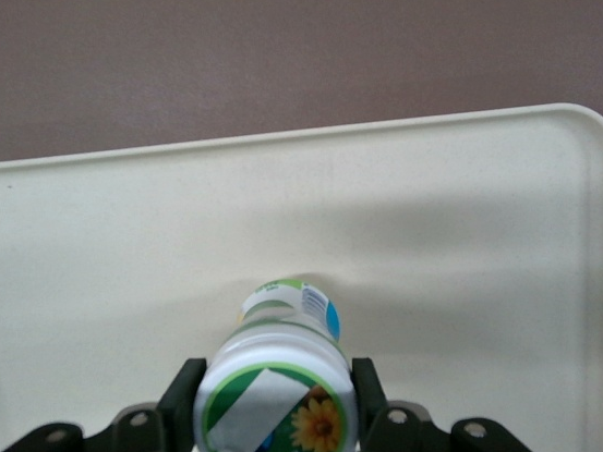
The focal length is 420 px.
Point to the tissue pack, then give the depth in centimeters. No tissue pack in view, so I can't say.
